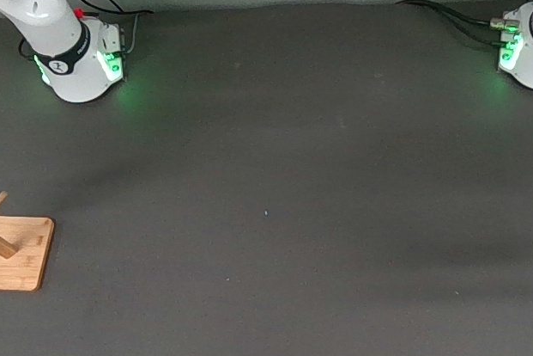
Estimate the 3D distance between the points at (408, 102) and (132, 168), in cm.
61.6
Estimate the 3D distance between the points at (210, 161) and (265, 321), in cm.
37.5
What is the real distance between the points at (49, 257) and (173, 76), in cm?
49.2
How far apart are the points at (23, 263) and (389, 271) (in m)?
0.730
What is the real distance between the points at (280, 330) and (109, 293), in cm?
34.7
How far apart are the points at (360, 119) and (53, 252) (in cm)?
70.2
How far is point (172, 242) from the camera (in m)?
1.140
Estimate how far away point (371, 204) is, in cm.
115.1
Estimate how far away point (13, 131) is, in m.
1.248
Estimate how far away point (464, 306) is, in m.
1.063
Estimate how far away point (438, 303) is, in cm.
107.0
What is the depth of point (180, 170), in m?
1.196
